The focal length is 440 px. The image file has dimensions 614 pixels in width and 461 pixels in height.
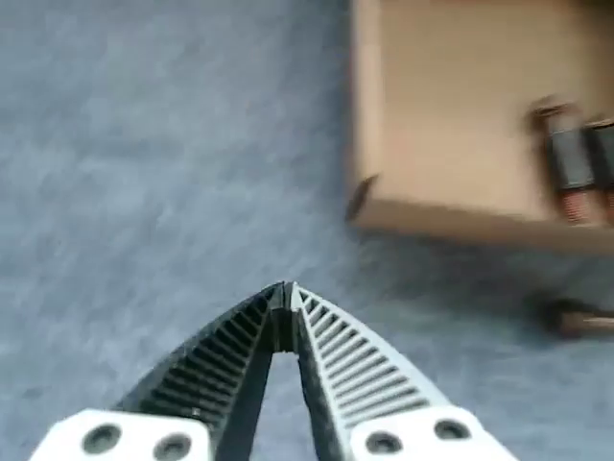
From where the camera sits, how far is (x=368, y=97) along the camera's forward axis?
16.9 cm

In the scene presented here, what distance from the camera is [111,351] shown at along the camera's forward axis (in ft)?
0.652

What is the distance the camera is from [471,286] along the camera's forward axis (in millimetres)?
216

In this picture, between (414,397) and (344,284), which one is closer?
(414,397)

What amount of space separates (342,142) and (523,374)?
143mm

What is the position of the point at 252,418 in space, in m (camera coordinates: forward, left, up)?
(0.098, 0.010, -0.043)

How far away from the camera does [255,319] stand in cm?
11.1

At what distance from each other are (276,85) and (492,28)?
0.124 m

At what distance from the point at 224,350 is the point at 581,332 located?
197mm

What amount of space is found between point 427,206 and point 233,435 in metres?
0.124

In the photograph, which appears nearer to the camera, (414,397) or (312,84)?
(414,397)

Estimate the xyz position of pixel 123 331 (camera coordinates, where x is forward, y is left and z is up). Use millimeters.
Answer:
(201, 81, -49)

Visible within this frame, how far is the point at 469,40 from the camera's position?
0.784ft

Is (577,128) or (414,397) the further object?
(577,128)

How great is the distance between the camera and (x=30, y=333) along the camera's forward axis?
0.654 ft

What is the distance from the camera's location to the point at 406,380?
3.46 inches

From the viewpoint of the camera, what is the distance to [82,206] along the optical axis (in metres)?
0.213

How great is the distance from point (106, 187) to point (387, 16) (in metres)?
0.172

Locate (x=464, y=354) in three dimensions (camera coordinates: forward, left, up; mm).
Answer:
(209, -79, -62)

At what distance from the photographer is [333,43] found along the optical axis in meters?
0.240

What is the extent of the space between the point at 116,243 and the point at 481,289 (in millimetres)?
179
